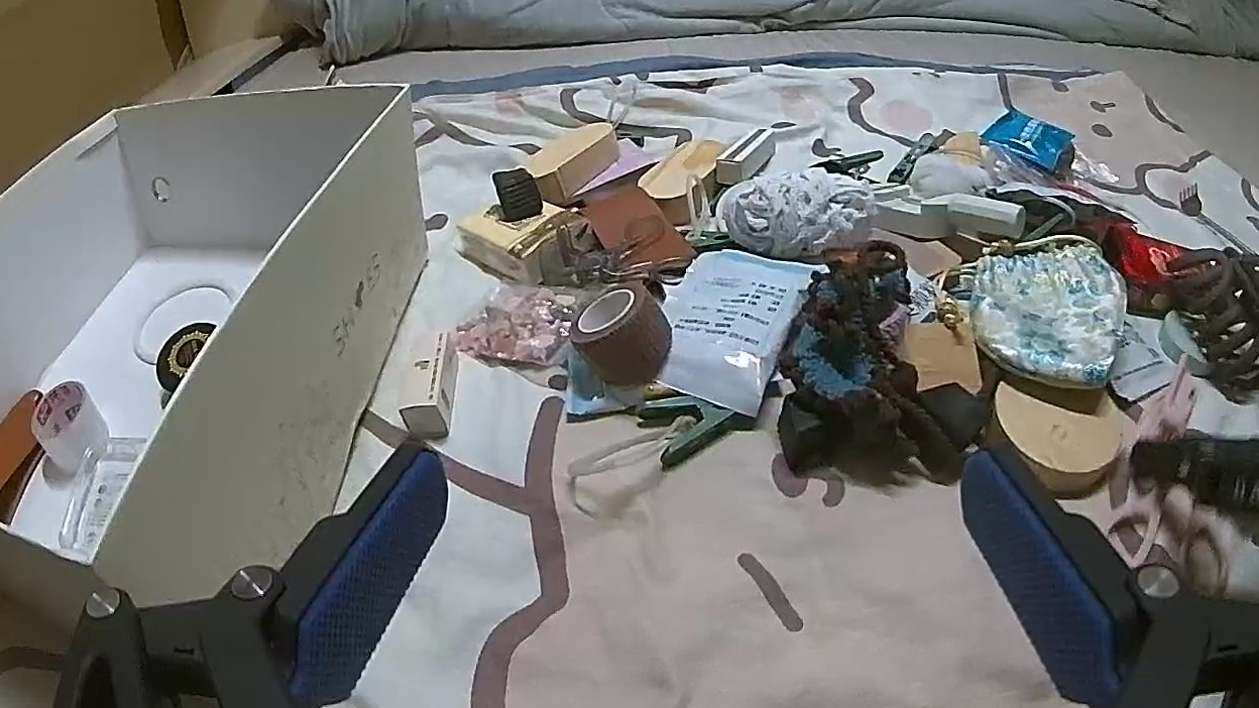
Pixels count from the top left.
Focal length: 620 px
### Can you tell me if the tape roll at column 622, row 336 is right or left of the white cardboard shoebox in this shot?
right

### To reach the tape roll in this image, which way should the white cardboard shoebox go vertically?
down

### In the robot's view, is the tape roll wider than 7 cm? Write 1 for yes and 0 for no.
0

